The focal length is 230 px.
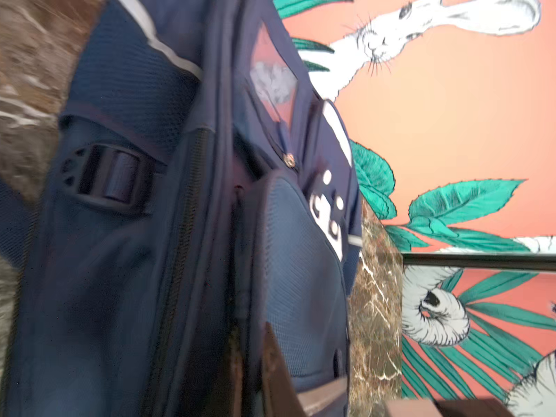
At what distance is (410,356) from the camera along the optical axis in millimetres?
731

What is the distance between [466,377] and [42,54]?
3.092 feet

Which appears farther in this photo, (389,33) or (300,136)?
(389,33)

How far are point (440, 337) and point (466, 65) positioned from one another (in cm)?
65.7

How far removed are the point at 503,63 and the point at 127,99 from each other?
47.5 centimetres

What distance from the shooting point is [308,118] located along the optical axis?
21.8 cm

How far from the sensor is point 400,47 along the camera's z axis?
0.358m

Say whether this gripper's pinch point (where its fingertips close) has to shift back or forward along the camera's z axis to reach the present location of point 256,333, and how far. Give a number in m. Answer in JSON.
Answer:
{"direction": "back", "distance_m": 0.018}

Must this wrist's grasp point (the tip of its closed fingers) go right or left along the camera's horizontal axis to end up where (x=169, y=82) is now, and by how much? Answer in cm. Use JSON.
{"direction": "left", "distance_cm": 4.4}

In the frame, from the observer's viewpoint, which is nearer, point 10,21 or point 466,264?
point 10,21

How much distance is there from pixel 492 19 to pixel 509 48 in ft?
0.159

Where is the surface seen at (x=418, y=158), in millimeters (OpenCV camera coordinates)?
(286, -98, 522)

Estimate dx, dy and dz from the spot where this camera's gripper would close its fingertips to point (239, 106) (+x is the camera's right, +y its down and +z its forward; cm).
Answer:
(-1.0, -10.2, 3.4)

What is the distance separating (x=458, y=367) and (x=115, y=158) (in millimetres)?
872

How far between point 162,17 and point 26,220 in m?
0.140

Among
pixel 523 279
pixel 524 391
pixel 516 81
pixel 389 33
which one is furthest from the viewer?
pixel 523 279

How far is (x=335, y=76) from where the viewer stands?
1.345ft

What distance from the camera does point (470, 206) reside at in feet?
1.975

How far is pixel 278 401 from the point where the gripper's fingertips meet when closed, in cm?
3.6

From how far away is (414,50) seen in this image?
1.175ft

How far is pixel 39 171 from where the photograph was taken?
136 mm

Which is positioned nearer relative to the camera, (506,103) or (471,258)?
(506,103)

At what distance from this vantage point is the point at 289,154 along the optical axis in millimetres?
181

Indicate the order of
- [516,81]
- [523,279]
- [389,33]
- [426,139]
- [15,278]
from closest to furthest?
[15,278] → [389,33] → [516,81] → [426,139] → [523,279]

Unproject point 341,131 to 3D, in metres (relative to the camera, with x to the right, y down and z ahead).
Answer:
(0.065, -0.076, 0.254)

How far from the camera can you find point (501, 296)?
2.269 feet

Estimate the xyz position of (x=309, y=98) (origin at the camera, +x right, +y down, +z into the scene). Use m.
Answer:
(0.028, -0.097, 0.223)
